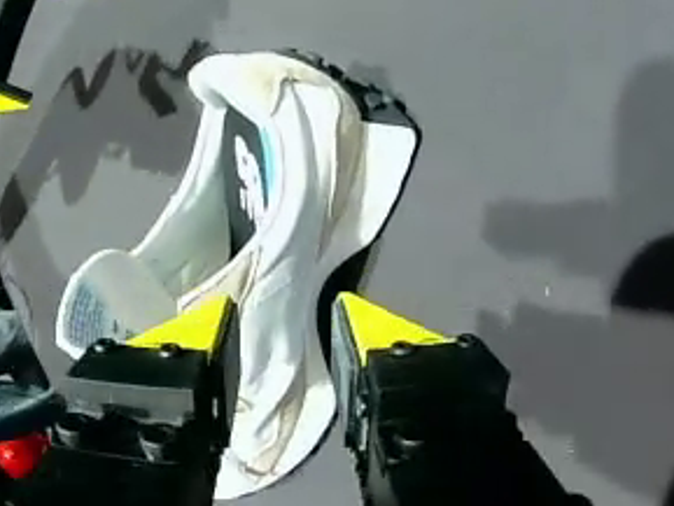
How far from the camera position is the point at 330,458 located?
31.1 cm

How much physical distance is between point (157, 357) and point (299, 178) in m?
0.136

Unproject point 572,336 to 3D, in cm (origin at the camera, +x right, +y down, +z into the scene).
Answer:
(11.7, 4.8, 22.8)

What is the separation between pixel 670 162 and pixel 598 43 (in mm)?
72

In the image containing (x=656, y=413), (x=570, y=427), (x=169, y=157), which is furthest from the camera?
(x=169, y=157)

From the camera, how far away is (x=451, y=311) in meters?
0.266

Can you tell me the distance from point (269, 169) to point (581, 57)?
170mm

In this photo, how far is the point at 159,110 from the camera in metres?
0.429

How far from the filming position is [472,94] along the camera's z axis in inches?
10.14

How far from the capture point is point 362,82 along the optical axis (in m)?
0.298

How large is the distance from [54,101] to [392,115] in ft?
1.794

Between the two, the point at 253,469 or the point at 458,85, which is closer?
the point at 458,85

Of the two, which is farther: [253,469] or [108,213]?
[108,213]

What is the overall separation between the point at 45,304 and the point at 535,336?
1.915 feet

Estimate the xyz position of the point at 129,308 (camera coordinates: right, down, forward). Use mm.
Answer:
(-99, 31, 226)

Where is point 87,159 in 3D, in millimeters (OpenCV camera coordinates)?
(-289, -98, 515)

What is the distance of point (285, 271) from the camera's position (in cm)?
23.3

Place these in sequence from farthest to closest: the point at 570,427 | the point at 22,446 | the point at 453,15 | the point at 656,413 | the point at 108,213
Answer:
1. the point at 22,446
2. the point at 108,213
3. the point at 453,15
4. the point at 570,427
5. the point at 656,413

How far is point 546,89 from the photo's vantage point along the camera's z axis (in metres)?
0.232

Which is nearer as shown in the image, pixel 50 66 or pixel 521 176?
pixel 521 176

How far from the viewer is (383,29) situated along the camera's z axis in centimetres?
28.9

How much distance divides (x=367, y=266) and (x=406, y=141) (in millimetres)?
78

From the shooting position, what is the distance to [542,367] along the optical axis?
9.31 inches
